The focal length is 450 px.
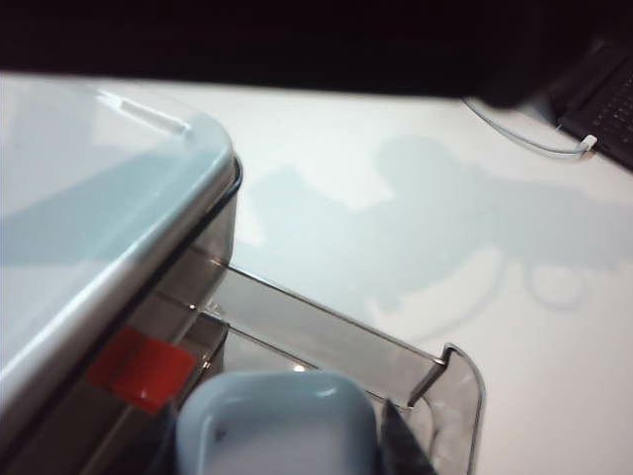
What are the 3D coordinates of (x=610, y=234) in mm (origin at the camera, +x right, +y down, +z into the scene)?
(243, -3, 373)

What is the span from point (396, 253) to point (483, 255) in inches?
2.68

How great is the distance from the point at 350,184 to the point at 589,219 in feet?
0.675

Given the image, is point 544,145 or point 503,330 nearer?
point 503,330

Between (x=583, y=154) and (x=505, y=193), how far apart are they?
0.401 feet

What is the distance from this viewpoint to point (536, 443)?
251mm

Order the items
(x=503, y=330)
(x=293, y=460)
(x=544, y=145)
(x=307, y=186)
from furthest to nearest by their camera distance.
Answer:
(x=544, y=145) → (x=307, y=186) → (x=503, y=330) → (x=293, y=460)

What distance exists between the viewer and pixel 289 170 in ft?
1.183

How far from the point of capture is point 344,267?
0.308 metres

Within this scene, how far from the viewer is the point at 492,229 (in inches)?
14.01

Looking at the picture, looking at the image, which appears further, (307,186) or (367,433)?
(307,186)

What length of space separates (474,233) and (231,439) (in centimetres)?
29.7

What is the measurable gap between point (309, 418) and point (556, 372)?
24.7cm

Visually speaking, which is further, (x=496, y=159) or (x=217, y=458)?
(x=496, y=159)

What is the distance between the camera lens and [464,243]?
0.341 metres

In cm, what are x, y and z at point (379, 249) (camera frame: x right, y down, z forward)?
(4.6, 0.9, 32.4)

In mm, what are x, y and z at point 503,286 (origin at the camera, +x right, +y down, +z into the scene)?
(133, 35, 319)

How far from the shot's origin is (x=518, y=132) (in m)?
0.447

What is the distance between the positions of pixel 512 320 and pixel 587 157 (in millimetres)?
233

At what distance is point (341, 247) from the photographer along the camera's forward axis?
31.8 centimetres

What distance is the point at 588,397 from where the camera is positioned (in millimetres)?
274

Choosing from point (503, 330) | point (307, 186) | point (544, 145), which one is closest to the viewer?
point (503, 330)

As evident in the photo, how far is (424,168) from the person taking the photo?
0.390 m
